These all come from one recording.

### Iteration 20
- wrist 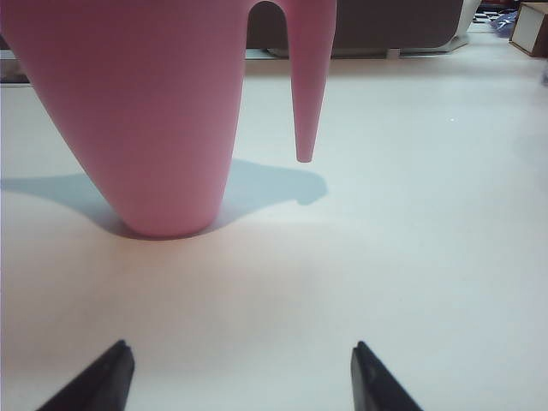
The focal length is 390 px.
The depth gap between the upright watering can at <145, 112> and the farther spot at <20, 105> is 341 mm.
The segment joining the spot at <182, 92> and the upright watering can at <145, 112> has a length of 24 mm.

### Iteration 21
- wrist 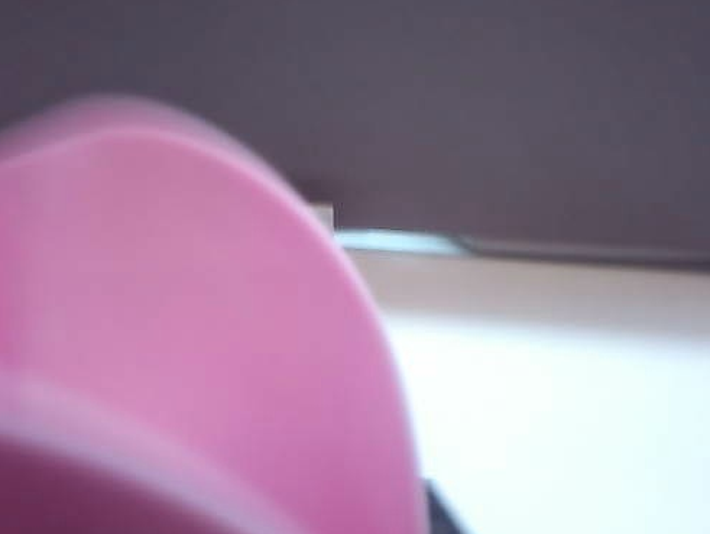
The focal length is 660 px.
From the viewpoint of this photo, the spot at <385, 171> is 524 mm away.
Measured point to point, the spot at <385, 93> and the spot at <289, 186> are 113 mm apart.
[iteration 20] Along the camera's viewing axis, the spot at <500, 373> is 223 mm out.
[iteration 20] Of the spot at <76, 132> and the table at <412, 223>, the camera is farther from the table at <412, 223>.
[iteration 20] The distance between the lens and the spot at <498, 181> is 387 mm.
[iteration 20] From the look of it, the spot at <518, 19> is 781 mm from the camera.
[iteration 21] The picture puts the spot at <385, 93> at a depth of 494 mm.
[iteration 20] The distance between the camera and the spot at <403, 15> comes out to 681 mm.
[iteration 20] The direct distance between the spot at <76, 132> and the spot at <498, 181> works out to 372 mm.
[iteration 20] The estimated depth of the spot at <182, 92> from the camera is 218 mm.
